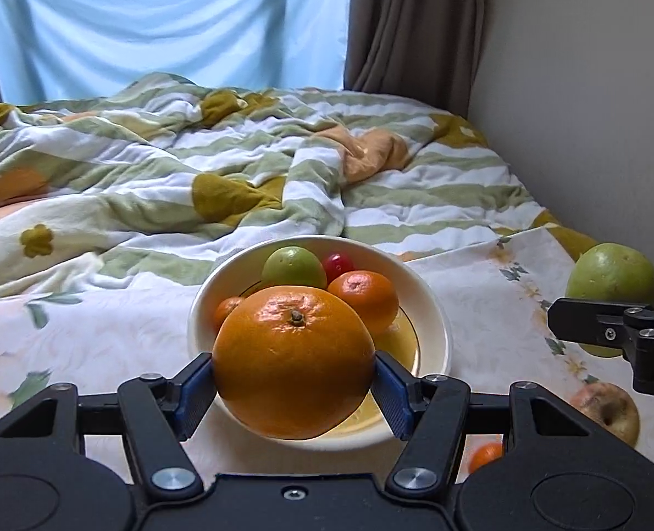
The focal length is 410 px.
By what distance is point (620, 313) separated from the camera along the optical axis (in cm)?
13.2

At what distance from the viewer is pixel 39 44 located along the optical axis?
1008 millimetres

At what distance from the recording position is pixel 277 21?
122.7 centimetres

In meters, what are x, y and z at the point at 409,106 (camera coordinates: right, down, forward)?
(0.255, -0.482, 1.166)

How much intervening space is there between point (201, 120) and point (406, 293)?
2.754ft

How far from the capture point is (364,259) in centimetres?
35.8

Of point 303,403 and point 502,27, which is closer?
point 303,403

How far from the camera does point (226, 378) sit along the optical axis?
0.122 metres

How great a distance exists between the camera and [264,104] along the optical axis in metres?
0.997

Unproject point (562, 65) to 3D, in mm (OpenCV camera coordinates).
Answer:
(618, -511, 840)

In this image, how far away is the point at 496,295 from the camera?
38.3 centimetres

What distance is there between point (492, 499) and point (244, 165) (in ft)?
2.785

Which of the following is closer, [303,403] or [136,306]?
[303,403]

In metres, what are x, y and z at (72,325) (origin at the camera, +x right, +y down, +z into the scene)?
(-0.215, 0.052, 0.298)

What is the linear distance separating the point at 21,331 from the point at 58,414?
0.295 m

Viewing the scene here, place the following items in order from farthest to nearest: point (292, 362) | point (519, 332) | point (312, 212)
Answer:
point (312, 212) → point (519, 332) → point (292, 362)

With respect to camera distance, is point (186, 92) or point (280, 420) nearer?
point (280, 420)

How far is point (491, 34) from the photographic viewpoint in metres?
1.078

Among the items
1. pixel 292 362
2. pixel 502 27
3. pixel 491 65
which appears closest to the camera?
pixel 292 362

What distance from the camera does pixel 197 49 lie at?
3.985ft

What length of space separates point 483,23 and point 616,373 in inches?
47.40

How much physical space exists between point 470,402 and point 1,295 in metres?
0.699

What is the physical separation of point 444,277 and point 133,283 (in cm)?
43.1
